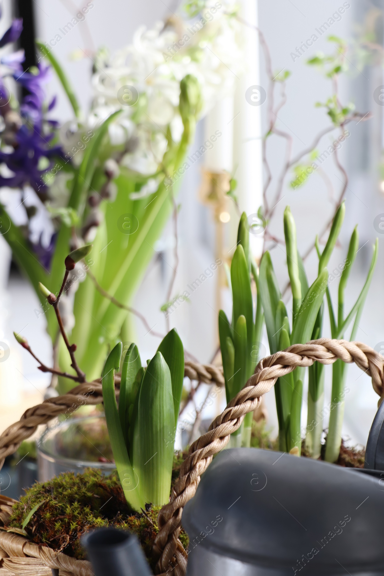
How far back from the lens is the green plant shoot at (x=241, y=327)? Roughly 15.1 in
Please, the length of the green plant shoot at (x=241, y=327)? Roughly 5.4 in
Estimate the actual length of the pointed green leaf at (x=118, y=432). Roughly 3.3 in
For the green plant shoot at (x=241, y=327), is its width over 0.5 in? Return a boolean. True
